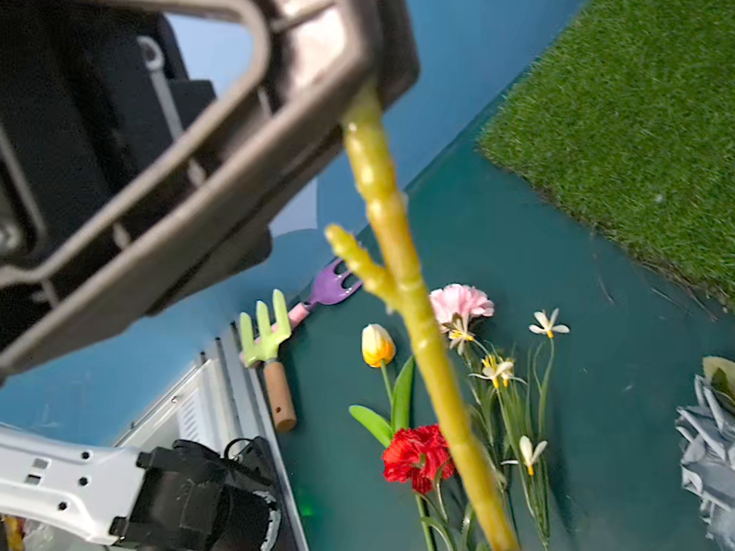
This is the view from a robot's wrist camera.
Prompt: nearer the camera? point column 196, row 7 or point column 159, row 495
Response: point column 196, row 7

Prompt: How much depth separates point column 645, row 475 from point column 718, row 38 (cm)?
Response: 16.5

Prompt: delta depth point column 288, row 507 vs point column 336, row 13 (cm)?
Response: 47.5

